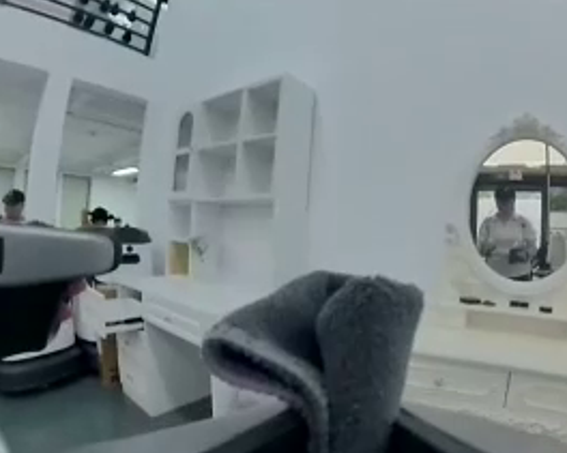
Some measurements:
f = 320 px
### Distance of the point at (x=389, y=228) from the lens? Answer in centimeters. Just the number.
138.3

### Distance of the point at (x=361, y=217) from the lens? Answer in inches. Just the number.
58.6

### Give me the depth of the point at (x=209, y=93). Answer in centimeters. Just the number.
239.5

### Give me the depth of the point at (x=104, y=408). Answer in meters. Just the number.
1.724

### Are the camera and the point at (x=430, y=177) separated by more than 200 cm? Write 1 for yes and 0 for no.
0

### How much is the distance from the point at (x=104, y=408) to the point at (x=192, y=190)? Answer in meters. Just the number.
1.435

